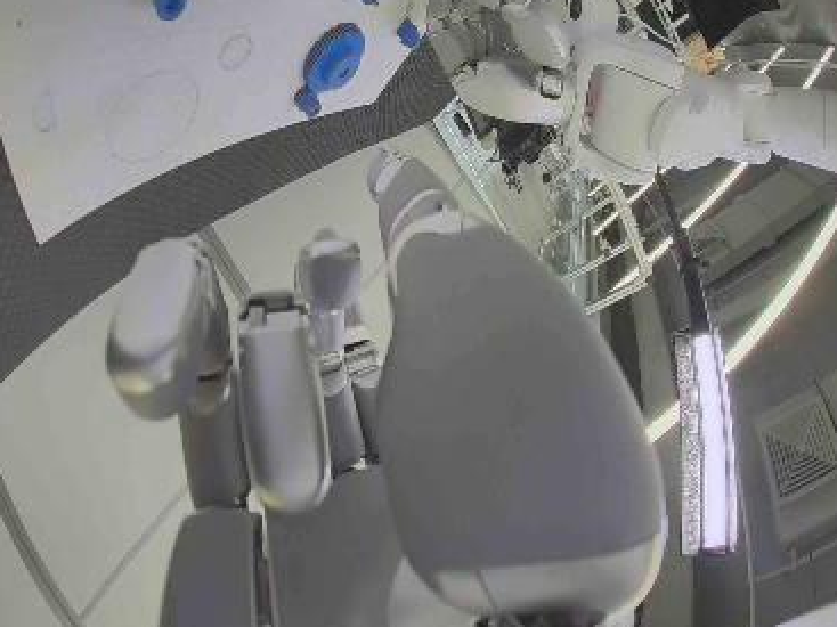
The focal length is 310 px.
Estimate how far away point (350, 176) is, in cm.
128.5
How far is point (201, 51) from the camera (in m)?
0.137
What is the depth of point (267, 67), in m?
0.199
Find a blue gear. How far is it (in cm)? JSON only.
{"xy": [336, 55], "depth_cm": 23.2}
